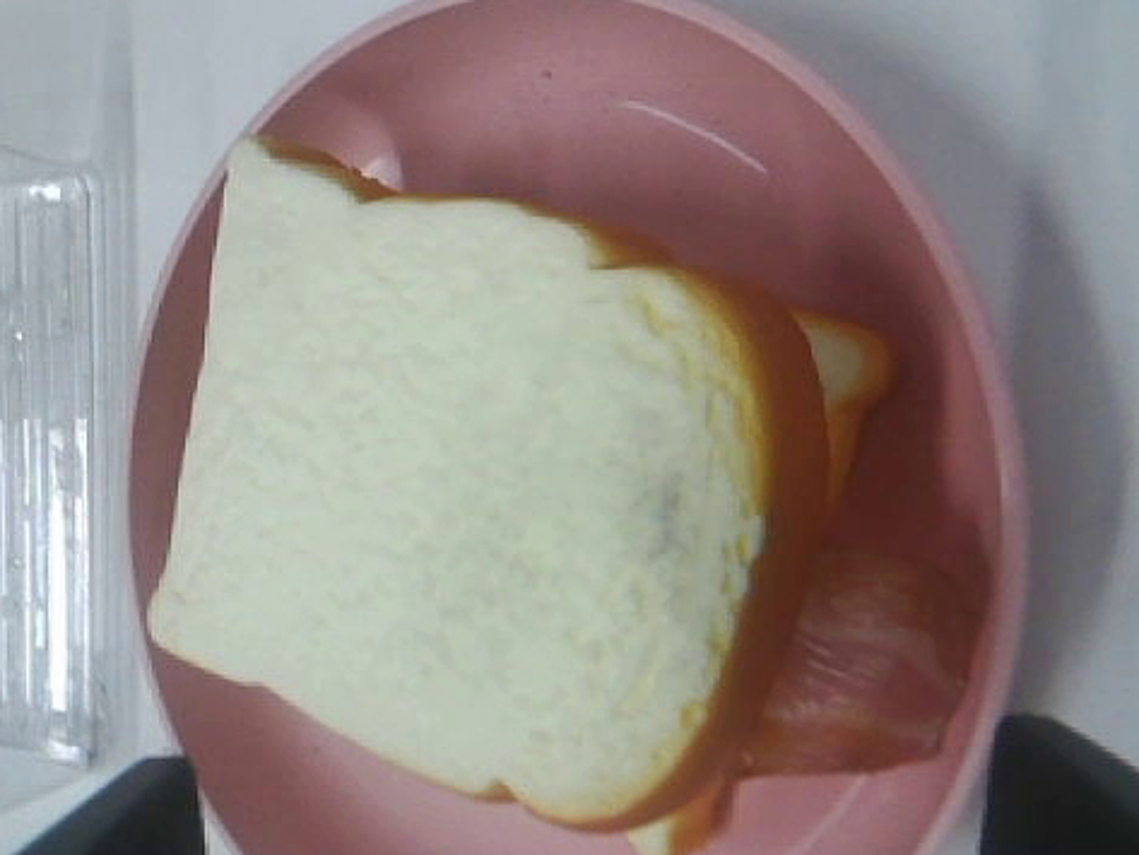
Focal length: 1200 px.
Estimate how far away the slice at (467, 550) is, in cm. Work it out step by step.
True size ≈ 9.8 cm
Opposite edges: (406, 767), (562, 220)
Apparent size = √((562 - 406)² + (767 - 220)²) = 569 px
Depth = focal length × true size / apparent size = 1200 × 9.8 / 569 = 20.7 cm
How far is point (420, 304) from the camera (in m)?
0.208
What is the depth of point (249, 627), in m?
0.235
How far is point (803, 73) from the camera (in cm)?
19.4
